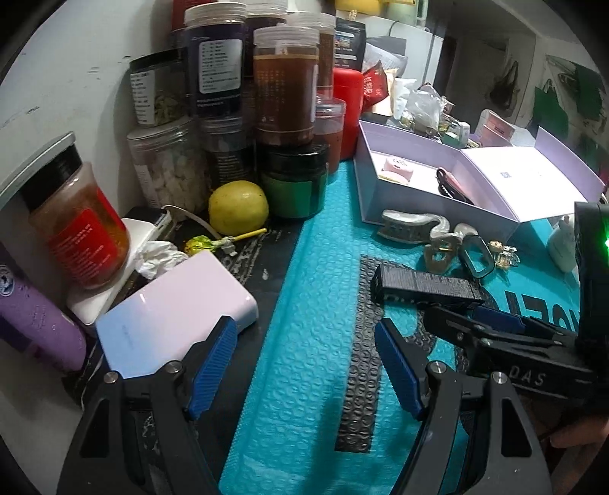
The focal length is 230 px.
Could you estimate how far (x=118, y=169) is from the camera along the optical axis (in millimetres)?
178

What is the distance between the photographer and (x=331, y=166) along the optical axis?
0.940 ft

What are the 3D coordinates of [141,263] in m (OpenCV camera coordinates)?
(-0.122, 0.004, 0.146)

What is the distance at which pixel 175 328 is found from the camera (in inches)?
5.22

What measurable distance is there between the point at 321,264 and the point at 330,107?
182 mm

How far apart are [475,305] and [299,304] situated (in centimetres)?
17.3

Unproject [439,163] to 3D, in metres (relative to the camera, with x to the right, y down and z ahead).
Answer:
(0.276, -0.190, 0.386)

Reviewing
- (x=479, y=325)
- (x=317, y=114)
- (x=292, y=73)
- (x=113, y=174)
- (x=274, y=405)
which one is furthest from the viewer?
(x=317, y=114)

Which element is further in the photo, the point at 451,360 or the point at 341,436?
the point at 451,360

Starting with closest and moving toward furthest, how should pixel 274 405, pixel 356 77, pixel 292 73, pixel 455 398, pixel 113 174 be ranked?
1. pixel 455 398
2. pixel 274 405
3. pixel 292 73
4. pixel 113 174
5. pixel 356 77

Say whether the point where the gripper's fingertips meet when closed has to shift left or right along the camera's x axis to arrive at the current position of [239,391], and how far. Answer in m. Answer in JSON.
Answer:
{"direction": "left", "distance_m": 0.043}

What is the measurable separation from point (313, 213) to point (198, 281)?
0.475ft

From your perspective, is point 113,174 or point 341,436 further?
point 113,174

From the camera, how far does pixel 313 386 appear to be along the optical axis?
14.2 centimetres

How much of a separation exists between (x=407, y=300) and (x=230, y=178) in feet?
0.68

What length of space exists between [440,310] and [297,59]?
0.22 m

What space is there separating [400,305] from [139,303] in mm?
212

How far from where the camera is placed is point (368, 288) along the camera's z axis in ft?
0.66

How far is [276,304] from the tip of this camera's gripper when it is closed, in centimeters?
5.9

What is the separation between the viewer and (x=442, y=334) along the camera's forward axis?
0.425 feet

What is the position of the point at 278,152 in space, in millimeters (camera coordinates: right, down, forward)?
(-23, -99, 202)

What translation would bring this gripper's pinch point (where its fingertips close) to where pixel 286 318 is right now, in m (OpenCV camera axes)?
(-0.013, 0.013, 0.046)

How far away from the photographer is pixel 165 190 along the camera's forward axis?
210mm

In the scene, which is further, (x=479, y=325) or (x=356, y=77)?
(x=356, y=77)

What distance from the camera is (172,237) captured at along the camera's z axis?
8.54 inches

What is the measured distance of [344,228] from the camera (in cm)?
24.9

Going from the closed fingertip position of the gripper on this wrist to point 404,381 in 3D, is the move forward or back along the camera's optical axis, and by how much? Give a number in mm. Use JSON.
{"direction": "back", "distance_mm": 56}
